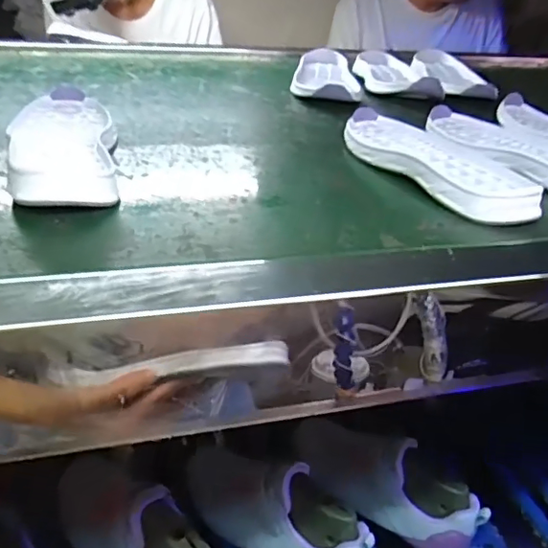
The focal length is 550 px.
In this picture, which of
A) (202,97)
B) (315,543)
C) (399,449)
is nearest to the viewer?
(315,543)

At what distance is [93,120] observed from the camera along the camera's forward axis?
0.52 m

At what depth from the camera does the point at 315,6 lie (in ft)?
5.53

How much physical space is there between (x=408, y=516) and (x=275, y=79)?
1.869ft

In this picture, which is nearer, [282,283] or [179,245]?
[282,283]

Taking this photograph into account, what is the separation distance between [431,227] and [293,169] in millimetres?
134

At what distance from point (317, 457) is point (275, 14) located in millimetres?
1476

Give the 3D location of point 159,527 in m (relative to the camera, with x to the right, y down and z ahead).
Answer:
(-0.102, 0.225, 0.485)

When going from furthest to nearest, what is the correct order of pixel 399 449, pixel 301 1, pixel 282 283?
pixel 301 1 → pixel 399 449 → pixel 282 283

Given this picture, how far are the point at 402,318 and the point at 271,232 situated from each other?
402 mm

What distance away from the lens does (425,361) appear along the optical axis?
2.395 feet

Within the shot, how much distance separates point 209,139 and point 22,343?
27.9 centimetres

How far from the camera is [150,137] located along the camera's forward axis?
50.9cm

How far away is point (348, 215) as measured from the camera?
0.40 m

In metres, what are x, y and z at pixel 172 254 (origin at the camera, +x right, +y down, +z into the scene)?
(-0.061, -0.012, 0.329)

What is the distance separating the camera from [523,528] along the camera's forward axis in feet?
2.05

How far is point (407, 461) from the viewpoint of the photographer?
22.16 inches

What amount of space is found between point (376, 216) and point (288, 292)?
142 mm

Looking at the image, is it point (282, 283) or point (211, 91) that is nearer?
point (282, 283)

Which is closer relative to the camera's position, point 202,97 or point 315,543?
point 315,543

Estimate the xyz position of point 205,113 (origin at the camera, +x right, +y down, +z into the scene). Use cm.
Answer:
(-7.4, -17.4, 59.3)

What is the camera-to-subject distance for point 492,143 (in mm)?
558

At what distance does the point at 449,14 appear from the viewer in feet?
4.88
